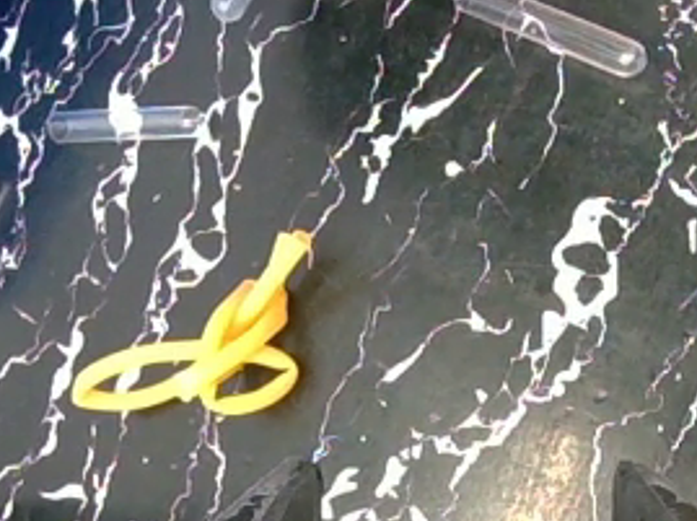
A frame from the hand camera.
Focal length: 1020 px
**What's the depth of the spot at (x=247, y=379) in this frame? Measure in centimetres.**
Approximately 38.2 centimetres.

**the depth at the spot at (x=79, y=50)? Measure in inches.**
18.7 inches, roughly.

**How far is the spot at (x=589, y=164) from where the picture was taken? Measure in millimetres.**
That's 341 millimetres.

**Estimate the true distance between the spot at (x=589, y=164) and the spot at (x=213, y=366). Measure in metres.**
Straight line: 0.147 metres.

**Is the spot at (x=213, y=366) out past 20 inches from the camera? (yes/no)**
no

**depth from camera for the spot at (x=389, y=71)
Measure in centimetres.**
It's roughly 39.1 centimetres from the lens.

